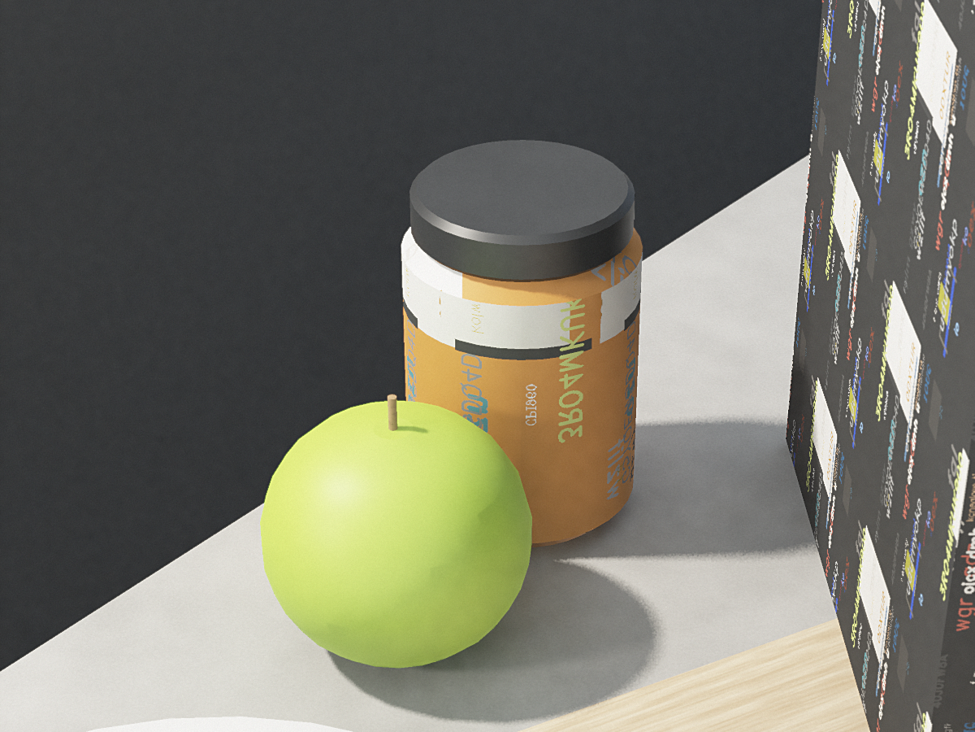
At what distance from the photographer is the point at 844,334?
58.8cm

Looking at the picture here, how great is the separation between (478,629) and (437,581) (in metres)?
0.025

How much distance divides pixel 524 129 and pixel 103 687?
595 millimetres

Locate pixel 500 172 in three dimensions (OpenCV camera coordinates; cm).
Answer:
(0.4, -5.7, 61.6)

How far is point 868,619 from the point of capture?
56.4 cm

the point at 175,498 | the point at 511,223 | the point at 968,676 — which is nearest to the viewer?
the point at 968,676

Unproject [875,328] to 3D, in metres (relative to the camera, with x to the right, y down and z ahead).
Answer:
(0.102, -0.010, 0.548)

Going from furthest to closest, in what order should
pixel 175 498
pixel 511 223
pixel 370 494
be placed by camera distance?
1. pixel 175 498
2. pixel 511 223
3. pixel 370 494

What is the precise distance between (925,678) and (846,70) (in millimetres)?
175

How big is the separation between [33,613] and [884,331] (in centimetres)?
52.8

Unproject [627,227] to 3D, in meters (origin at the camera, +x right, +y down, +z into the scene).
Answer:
(0.041, -0.040, 0.601)

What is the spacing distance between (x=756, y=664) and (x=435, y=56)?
0.520m

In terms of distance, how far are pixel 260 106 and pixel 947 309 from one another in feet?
1.755

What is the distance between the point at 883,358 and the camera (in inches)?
21.21

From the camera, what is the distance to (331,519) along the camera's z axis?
55.4cm

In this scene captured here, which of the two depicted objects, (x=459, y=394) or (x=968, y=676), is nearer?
(x=968, y=676)

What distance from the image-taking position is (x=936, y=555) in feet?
1.599

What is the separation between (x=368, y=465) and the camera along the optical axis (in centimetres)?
55.7

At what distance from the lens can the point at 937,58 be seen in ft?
1.560

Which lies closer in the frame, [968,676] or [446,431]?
[968,676]

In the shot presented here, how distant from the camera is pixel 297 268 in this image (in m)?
1.012

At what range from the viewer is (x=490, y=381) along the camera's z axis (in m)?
0.603
